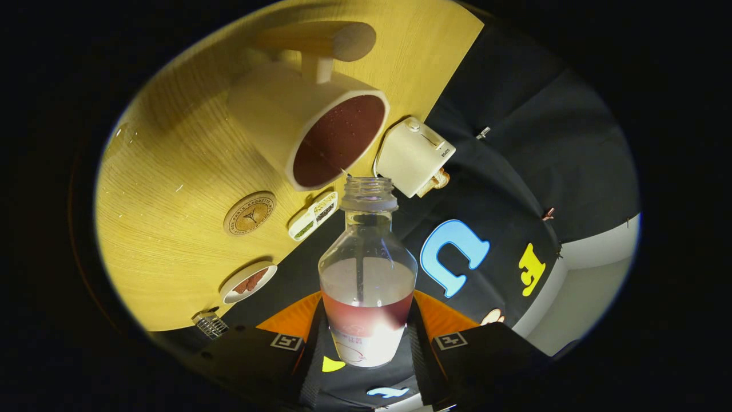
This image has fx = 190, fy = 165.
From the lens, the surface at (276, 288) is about 56.4cm away.
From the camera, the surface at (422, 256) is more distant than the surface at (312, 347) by 62.1cm.
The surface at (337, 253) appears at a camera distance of 9.9cm.
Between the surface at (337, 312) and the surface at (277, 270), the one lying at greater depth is the surface at (277, 270).
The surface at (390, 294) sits 8.9cm from the camera.
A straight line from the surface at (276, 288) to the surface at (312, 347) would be 63.9cm long.
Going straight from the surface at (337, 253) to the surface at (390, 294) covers 3.9cm.
